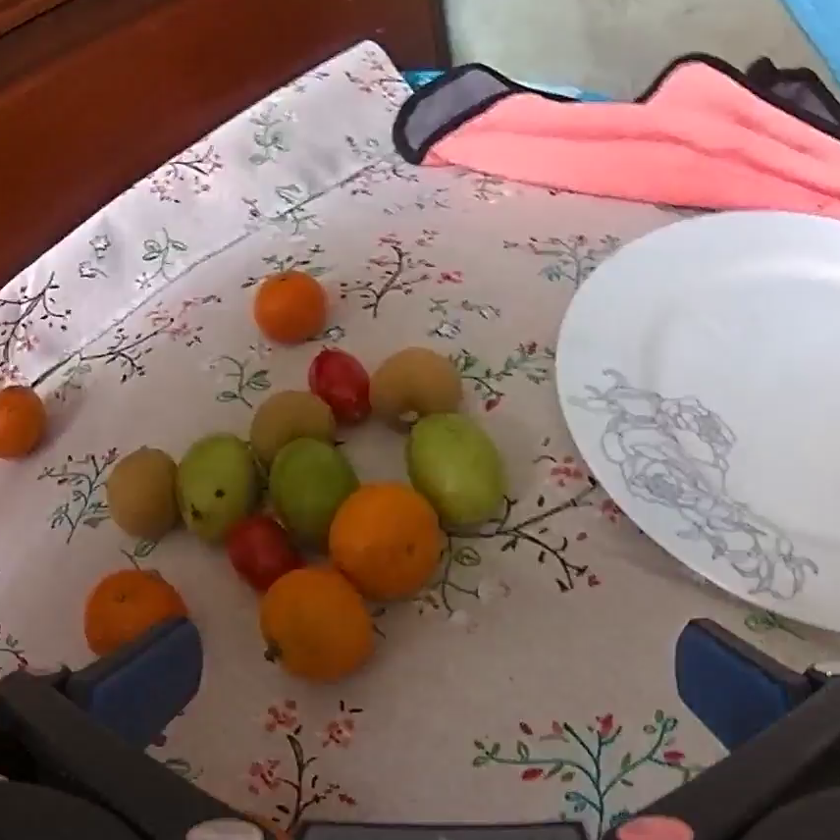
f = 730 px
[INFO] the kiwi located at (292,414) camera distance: 0.234 m.
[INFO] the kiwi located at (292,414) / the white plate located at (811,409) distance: 0.176 m.
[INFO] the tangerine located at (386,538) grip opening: 0.032 m.
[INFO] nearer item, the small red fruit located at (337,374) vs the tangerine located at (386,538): The tangerine.
